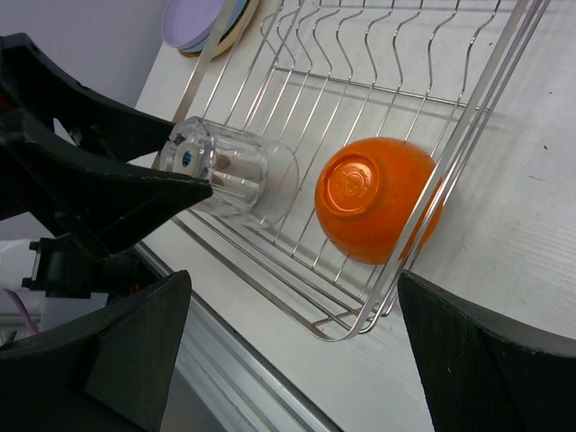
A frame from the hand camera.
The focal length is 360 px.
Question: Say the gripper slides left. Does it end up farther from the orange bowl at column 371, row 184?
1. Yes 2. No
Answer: 1

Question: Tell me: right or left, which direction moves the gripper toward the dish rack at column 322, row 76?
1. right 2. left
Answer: 1

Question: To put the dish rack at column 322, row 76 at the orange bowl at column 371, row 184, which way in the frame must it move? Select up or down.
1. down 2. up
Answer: 1

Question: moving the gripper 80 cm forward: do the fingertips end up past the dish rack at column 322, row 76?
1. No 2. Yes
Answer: 2

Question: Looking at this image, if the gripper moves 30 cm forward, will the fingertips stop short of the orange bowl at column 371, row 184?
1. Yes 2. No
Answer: 2

